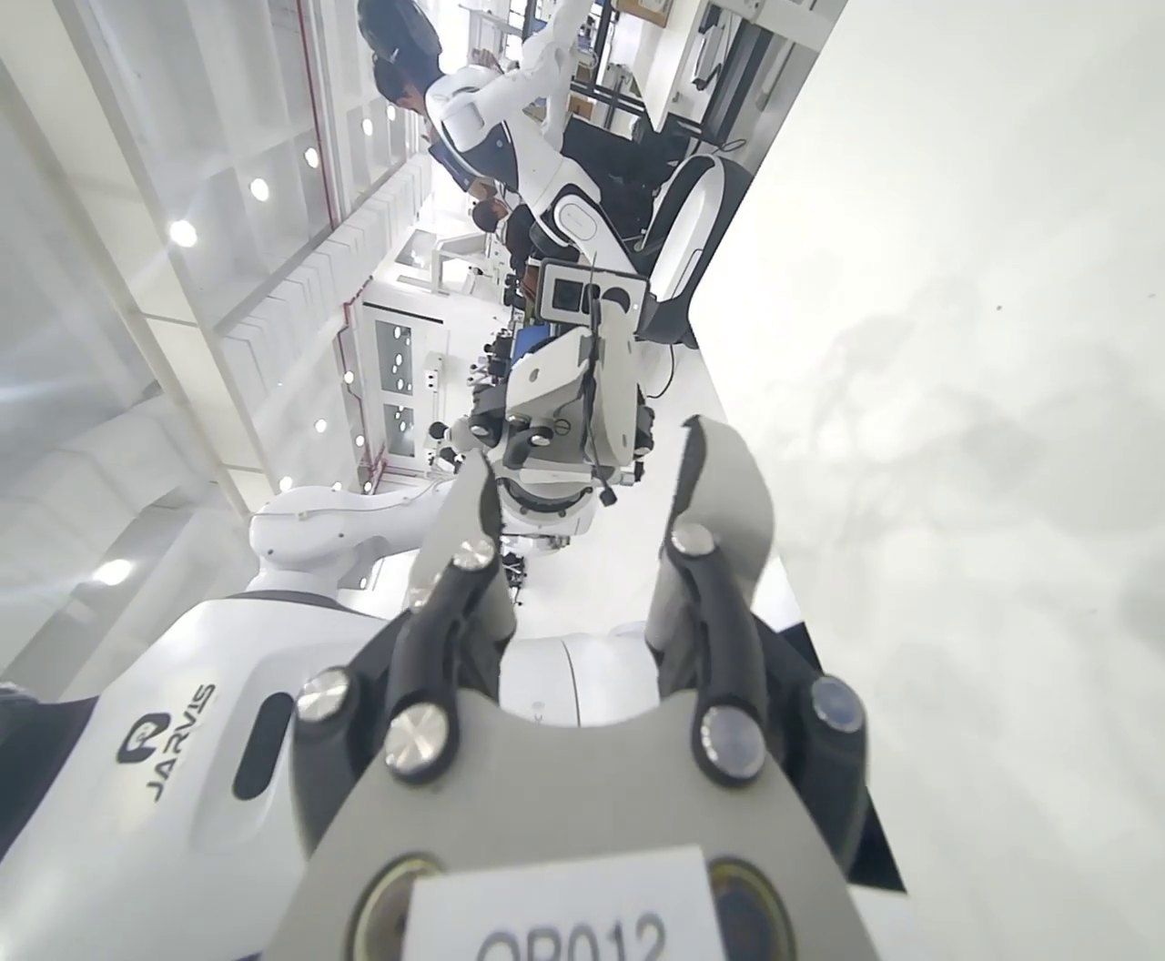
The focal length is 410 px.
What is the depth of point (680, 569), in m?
0.082
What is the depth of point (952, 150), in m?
0.231
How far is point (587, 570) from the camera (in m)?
2.475
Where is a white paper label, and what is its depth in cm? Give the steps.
Location: (644, 905)
Edge pixels: (410, 903), (713, 903)
Size in the image = 713 - 410 = 303 px
True size ≈ 3.3 cm
Depth = focal length × true size / size in the image = 410 × 3.3 / 303 = 4.5 cm
